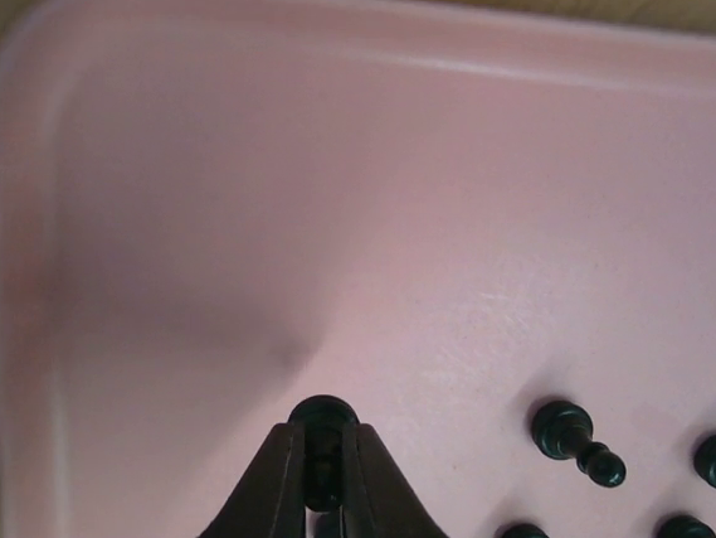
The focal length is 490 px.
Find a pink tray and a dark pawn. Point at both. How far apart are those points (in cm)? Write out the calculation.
Pink tray: at (266, 197), depth ≈ 11.4 cm
Dark pawn: at (561, 427), depth ≈ 12.4 cm
Gap in the image plane ≈ 9.3 cm
Depth gap = 12.4 − 11.4 = 1.0 cm
Straight-line distance = √(gap in the image plane² + depth gap²) = √(9.3² + 1.0²) = 9.4 cm
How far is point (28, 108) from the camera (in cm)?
10.1
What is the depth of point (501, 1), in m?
0.113
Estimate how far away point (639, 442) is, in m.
0.136
